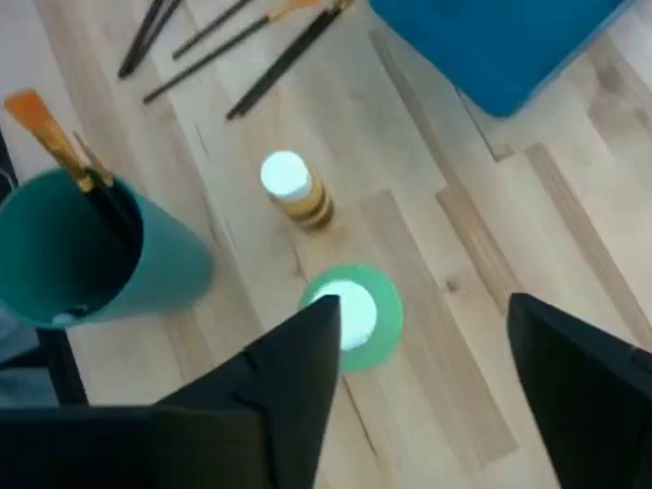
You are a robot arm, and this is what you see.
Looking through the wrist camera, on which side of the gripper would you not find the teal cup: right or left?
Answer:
Right
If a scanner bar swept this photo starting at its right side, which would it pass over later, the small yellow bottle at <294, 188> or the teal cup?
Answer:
The teal cup
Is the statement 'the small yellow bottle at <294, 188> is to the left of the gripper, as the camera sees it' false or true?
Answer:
True
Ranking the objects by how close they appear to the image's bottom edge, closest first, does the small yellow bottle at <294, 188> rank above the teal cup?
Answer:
No
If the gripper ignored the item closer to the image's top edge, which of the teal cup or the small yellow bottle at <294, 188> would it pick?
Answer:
The teal cup
